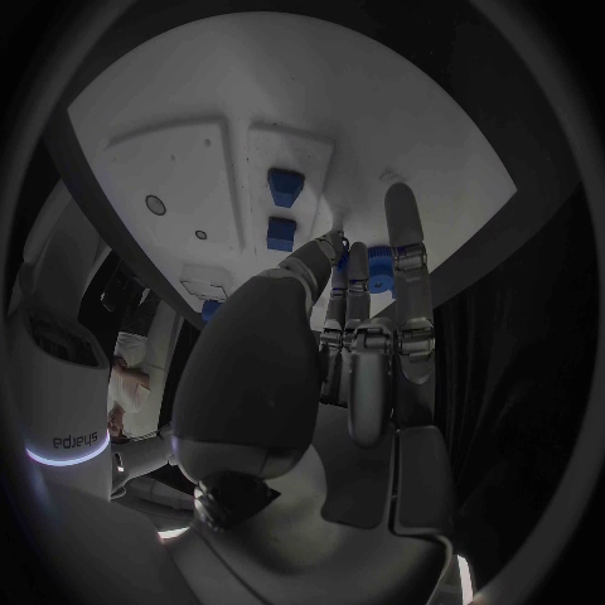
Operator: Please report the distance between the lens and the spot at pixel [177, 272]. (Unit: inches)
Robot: around 9.0 in
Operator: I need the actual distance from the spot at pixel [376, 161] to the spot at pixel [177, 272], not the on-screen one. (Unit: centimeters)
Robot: around 29.0 cm
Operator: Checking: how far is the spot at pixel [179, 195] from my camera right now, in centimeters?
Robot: around 11.0 cm
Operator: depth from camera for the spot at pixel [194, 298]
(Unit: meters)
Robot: around 0.308 m
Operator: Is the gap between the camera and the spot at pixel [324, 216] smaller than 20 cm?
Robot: yes
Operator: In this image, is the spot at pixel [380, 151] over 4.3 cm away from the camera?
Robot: yes
